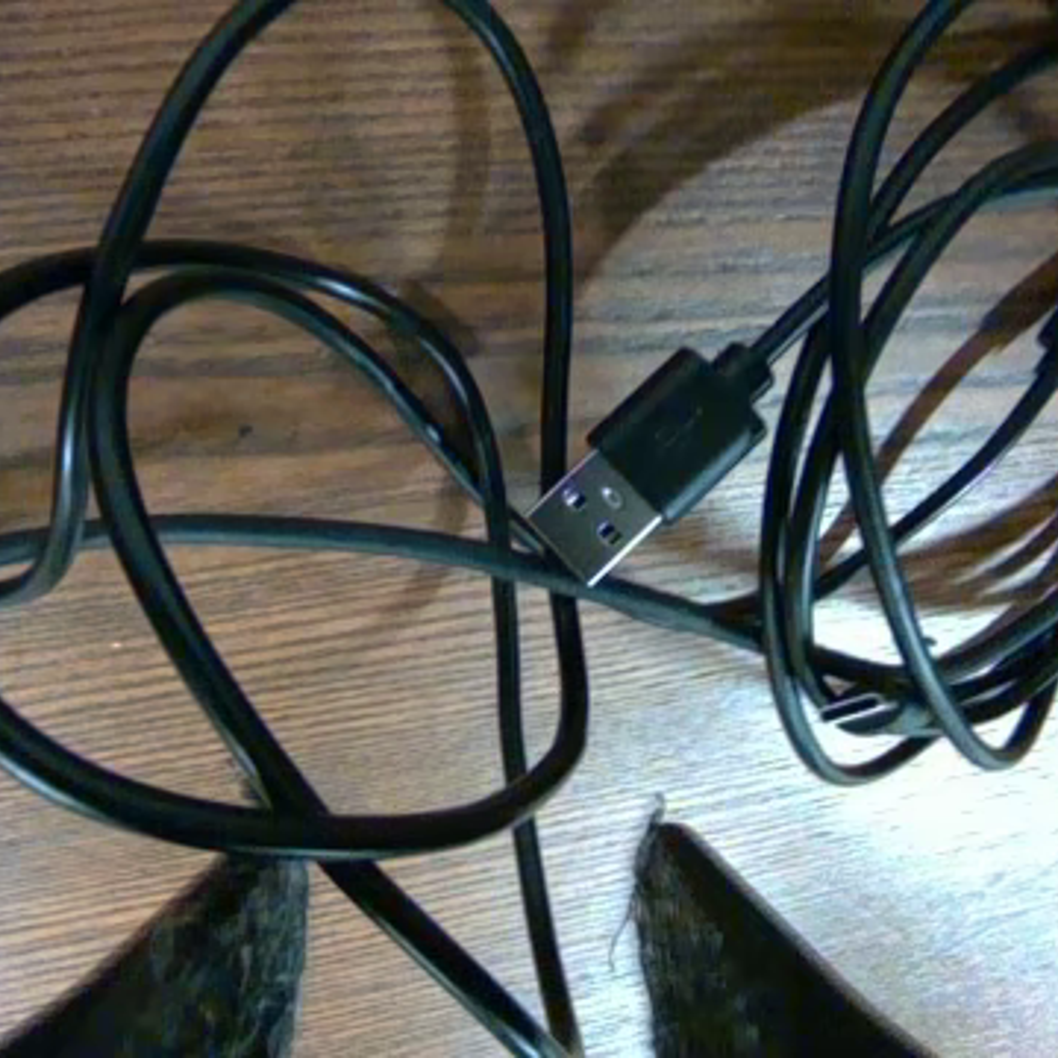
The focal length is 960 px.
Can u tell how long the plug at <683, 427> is 3.6 cm
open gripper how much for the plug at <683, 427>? 1.5 cm
